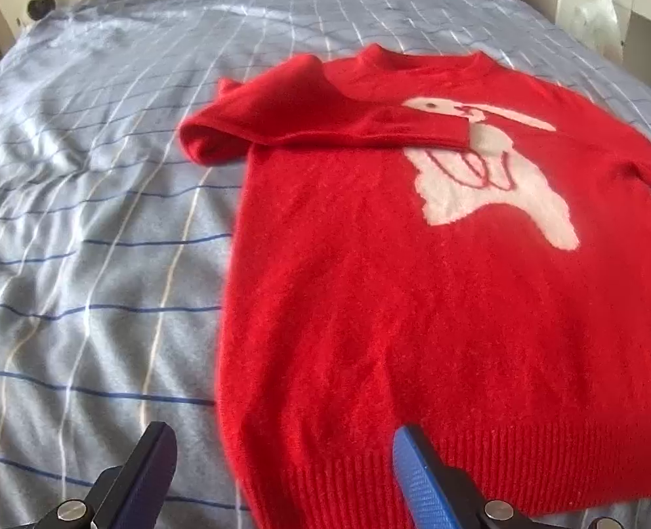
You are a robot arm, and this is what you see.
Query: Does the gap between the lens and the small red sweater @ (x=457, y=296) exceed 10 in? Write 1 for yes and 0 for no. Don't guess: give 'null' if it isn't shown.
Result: 0
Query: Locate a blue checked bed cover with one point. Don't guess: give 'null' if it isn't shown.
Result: (x=24, y=255)
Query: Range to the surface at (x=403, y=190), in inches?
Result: 10.1
